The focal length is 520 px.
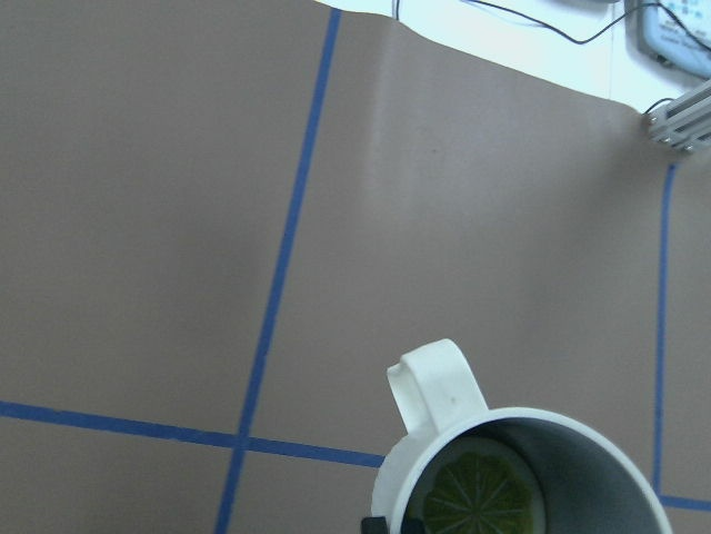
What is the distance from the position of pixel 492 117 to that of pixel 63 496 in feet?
1.61

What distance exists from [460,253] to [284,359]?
189mm

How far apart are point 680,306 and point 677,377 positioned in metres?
0.07

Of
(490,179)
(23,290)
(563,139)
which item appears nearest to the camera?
(23,290)

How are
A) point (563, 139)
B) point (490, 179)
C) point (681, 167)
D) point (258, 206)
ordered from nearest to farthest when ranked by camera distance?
point (258, 206) → point (490, 179) → point (563, 139) → point (681, 167)

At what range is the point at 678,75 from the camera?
75.4 cm

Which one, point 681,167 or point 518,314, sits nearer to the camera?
point 518,314

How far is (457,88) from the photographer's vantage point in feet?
1.69

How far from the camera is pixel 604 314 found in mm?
516

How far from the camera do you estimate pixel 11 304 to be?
37.2cm

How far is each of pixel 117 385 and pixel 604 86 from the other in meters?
0.70

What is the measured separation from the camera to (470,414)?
17.6cm

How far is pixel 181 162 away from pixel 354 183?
0.15 m

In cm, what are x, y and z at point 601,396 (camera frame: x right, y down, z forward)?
(23.6, 12.2, 49.7)

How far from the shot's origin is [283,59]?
468 millimetres

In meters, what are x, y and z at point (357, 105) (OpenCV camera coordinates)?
(0.001, -0.153, 0.480)

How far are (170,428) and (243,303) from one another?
0.356 ft

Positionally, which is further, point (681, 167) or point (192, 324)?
point (681, 167)

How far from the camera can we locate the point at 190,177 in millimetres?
425

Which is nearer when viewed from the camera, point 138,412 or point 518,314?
point 138,412

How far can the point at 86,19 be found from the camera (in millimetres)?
425

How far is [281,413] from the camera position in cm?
41.1

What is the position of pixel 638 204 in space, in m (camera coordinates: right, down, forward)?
(0.302, -0.071, 0.553)
